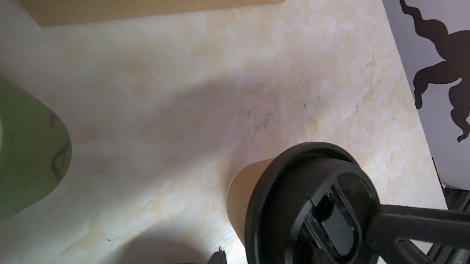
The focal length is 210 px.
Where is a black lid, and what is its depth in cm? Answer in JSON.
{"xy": [313, 202], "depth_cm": 9.8}
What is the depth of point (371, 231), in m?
0.121
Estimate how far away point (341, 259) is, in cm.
10.8
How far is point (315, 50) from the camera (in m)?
0.242
